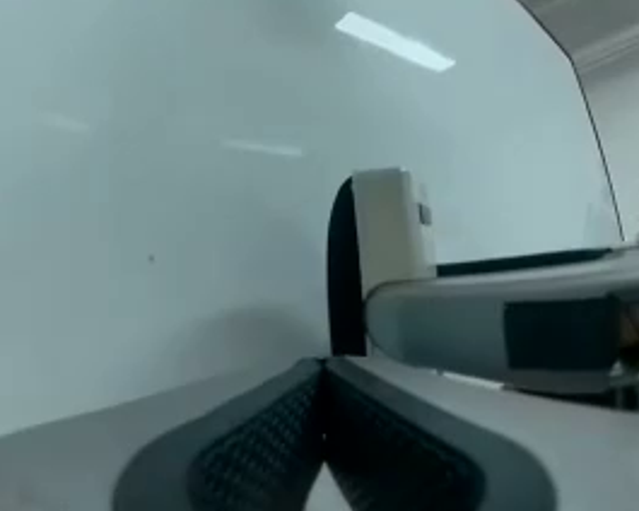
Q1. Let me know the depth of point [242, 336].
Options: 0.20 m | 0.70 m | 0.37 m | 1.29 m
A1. 0.20 m

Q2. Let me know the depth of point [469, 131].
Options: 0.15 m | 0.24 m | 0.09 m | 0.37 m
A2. 0.37 m

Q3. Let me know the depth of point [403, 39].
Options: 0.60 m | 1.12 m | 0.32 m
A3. 0.32 m

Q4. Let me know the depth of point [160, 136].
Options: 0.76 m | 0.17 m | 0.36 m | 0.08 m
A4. 0.17 m

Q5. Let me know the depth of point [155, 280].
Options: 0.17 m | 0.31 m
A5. 0.17 m

